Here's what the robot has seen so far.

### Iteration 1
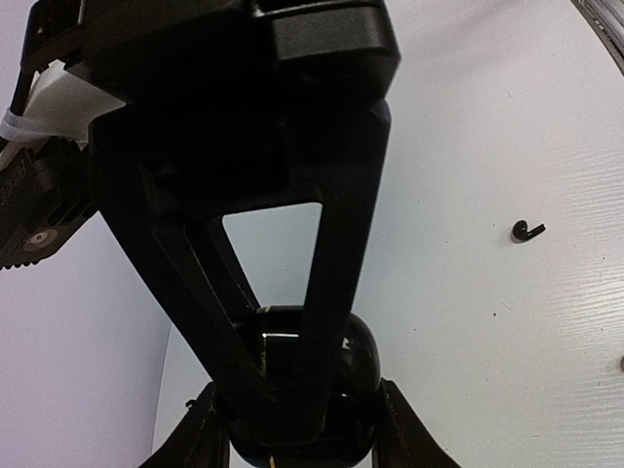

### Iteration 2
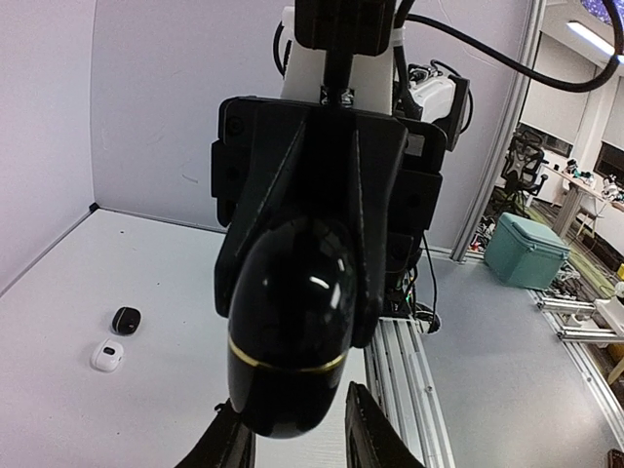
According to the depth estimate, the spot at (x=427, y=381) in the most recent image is 49.3 centimetres from the camera.
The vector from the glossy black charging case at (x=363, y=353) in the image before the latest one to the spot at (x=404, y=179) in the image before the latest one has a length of 30.5 centimetres.
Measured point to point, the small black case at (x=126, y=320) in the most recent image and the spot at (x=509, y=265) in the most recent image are 91.9 centimetres apart.
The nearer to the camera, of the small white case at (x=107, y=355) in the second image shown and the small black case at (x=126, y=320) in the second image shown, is the small white case.
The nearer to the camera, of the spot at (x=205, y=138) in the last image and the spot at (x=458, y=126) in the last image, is the spot at (x=458, y=126) in the last image.
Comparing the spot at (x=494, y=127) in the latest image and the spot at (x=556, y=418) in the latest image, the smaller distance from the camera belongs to the spot at (x=556, y=418) in the latest image.
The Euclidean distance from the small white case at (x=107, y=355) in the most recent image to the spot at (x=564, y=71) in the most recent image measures 581.2 centimetres.
